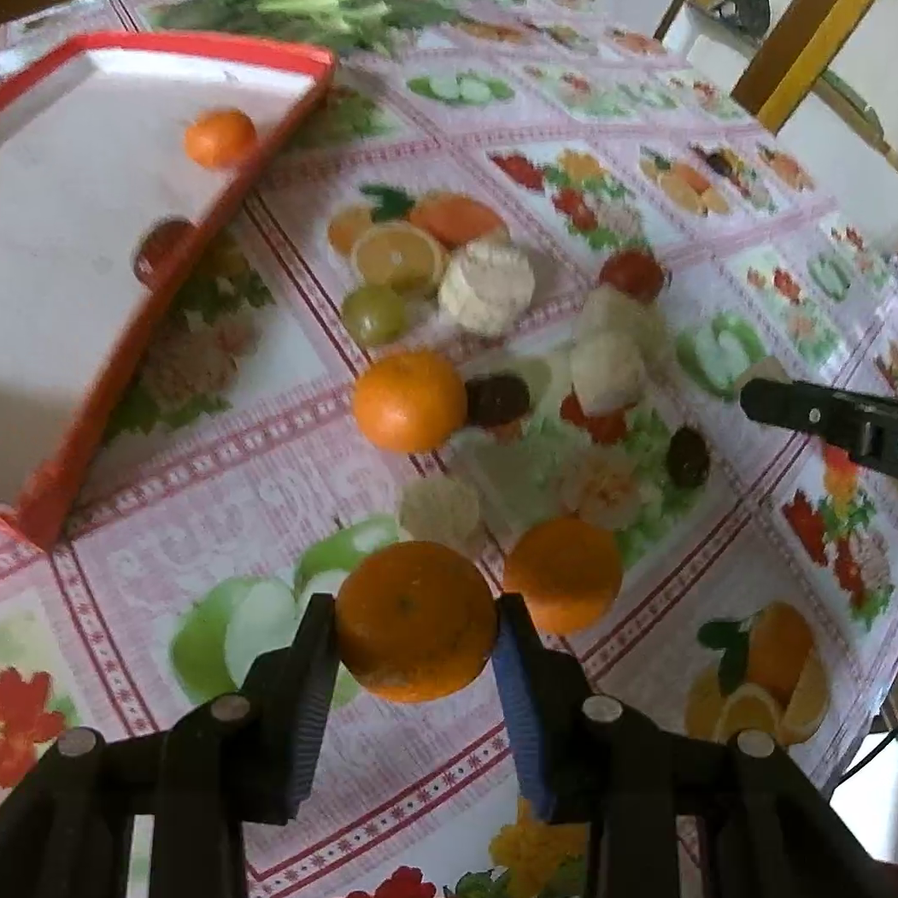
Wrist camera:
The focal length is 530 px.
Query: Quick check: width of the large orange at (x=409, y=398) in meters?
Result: ~0.034 meters
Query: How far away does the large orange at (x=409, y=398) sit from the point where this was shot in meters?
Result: ~0.152 meters
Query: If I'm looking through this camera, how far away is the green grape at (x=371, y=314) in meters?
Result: ~0.176 meters
